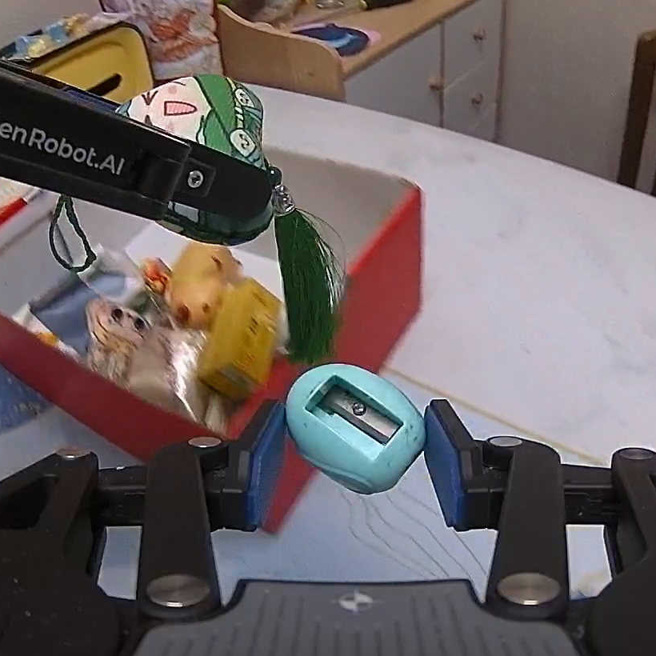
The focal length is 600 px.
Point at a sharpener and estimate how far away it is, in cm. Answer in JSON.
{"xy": [353, 425], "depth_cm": 13.2}
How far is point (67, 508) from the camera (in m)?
0.07
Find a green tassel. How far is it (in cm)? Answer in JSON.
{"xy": [300, 238], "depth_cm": 18.0}
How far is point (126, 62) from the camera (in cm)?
62.3
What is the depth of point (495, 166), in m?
0.58
